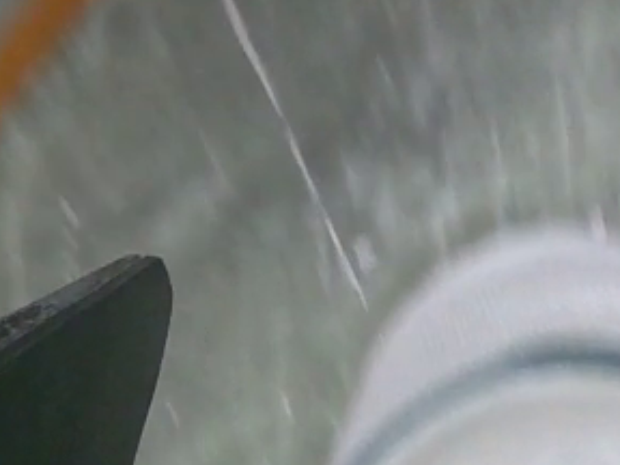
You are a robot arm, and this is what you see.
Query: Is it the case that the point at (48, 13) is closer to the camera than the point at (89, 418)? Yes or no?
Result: no
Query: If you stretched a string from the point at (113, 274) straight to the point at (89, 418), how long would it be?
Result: 2.2 cm
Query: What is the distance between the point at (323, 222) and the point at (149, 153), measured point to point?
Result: 8.4 cm
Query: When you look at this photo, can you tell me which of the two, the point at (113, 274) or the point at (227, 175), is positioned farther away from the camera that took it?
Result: the point at (227, 175)
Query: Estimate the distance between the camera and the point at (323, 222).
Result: 42.8 cm
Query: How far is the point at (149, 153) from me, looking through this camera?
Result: 43.2 cm
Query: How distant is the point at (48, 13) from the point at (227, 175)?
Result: 10.3 cm
